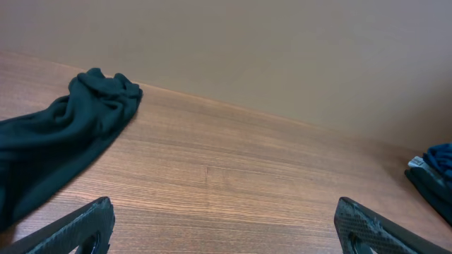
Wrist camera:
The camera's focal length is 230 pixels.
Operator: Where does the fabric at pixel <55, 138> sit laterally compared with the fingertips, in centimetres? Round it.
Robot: Left: 21 cm
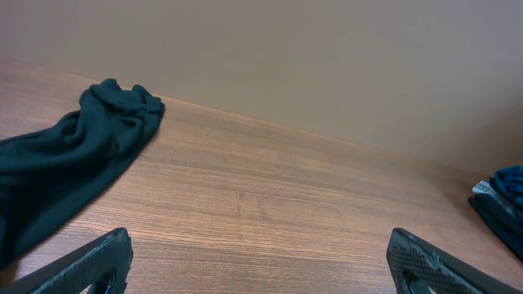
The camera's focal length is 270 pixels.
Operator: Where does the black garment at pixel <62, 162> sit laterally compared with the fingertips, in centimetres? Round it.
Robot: Left: 21 cm
